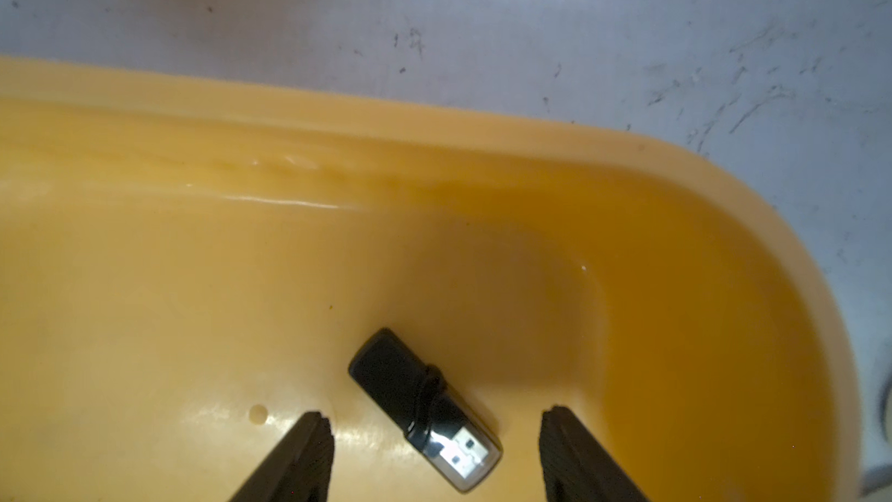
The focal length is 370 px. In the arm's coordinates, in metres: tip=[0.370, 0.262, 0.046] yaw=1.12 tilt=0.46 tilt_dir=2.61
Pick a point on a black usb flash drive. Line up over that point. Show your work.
Black usb flash drive: pixel (416, 399)
Where the gripper would land: (433, 399)
Error right in the picture ≈ -0.005 m
Error up in the picture ≈ 0.000 m
Picture right, in the arm's axes = (cos(yaw), sin(yaw)) = (cos(1.12), sin(1.12)) = (0.436, 0.900)
Picture up, in the arm's axes = (-sin(yaw), cos(yaw)) = (-0.900, 0.436)
Move = error right × picture right + error up × picture up = -0.005 × (0.436, 0.900) + 0.000 × (-0.900, 0.436) = (-0.002, -0.005) m
Target = tip + move = (0.370, 0.262) + (-0.002, -0.005) = (0.368, 0.257) m
Length of the move = √((-0.002)² + (-0.005)²) = 0.005 m
Lined up already (within 0.02 m)? 0.005 < 0.02, so yes
